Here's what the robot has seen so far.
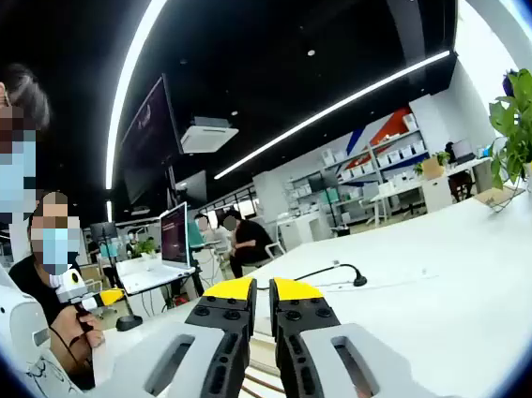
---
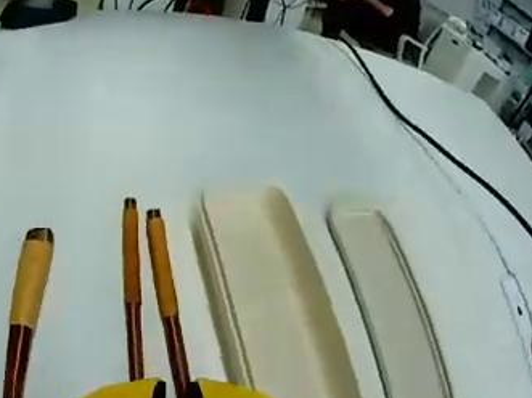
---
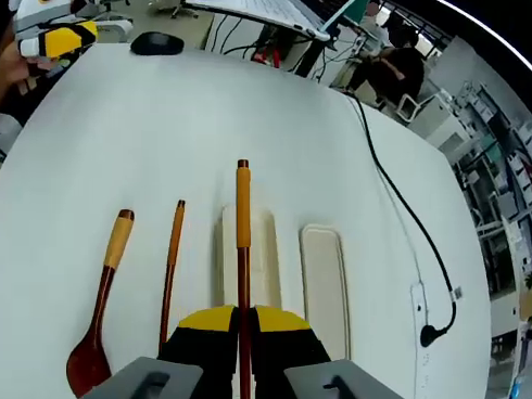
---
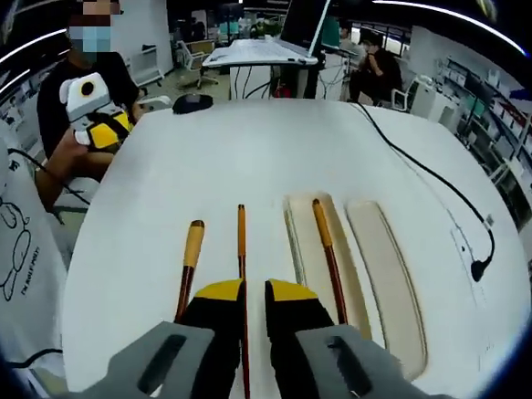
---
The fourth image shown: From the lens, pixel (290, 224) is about 0.21 m away.
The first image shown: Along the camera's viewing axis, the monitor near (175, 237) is 0.72 m out.
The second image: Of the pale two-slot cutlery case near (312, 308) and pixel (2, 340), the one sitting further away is the pale two-slot cutlery case near (312, 308).
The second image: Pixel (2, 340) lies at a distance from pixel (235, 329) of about 0.11 m.
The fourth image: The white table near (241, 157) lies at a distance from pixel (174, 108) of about 0.25 m.
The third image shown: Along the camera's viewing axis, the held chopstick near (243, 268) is 0.13 m out.
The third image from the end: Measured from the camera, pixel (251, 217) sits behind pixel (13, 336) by 0.10 m.
